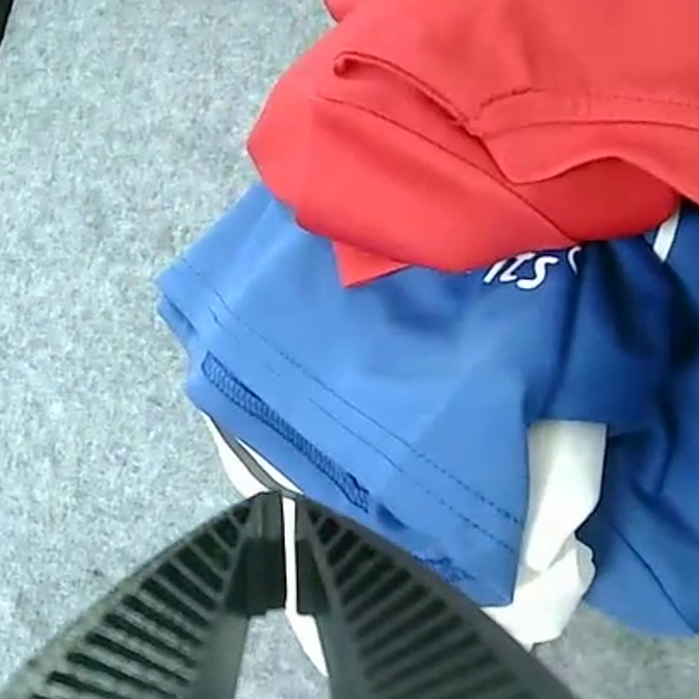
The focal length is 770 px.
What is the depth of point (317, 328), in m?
0.264
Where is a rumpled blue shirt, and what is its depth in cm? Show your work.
Pixel: (437, 398)
Edges: (508, 601), (524, 256)
Size in the image = sqrt((524 - 508)^2 + (601 - 256)^2) = 345 px
Physical size: about 10.0 cm
Distance from the camera = focal length * physical size / size in the image = 770 * 10.0 / 345 = 22.3 cm
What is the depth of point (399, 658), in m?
0.092
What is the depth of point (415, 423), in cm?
21.1
